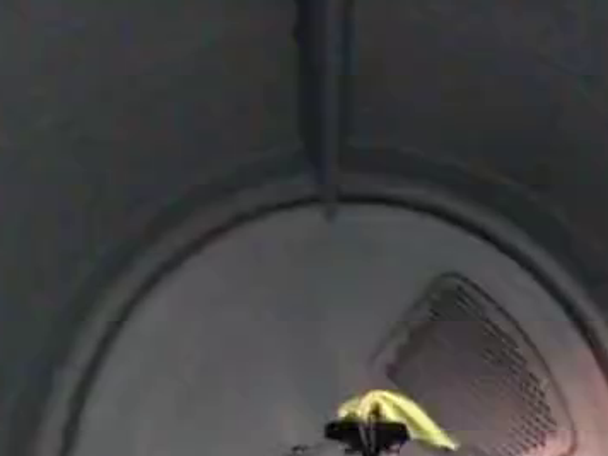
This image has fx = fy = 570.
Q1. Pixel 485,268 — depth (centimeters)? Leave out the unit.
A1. 61.1

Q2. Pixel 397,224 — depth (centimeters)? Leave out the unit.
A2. 62.1

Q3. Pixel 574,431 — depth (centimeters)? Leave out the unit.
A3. 57.7

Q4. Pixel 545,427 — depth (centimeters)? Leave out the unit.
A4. 58.5

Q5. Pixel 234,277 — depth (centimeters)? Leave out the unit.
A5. 63.1

